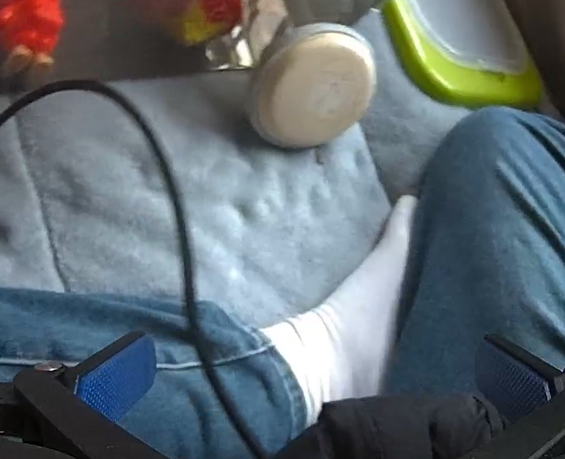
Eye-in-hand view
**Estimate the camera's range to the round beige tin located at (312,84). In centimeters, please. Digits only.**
33.7

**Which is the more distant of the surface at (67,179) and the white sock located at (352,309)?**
white sock located at (352,309)

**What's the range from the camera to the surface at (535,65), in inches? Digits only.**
22.2

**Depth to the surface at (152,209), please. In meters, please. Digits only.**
0.326

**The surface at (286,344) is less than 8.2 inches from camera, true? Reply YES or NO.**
NO

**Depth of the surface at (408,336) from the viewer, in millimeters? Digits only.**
328

